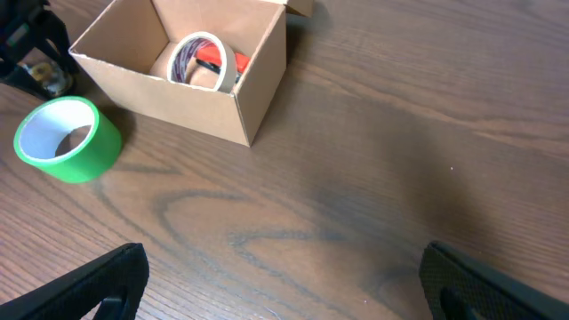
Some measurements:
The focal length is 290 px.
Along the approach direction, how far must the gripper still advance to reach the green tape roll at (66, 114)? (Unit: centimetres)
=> 26
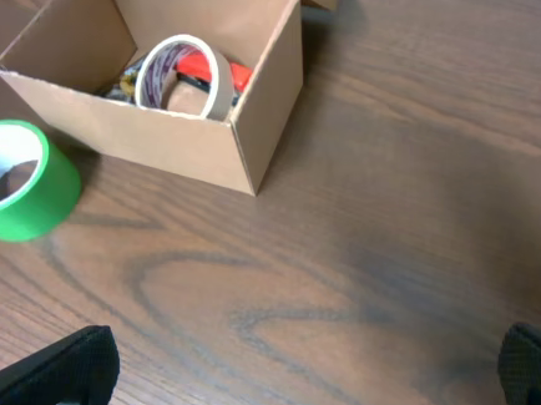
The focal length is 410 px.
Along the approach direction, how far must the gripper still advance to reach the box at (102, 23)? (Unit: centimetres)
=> 33
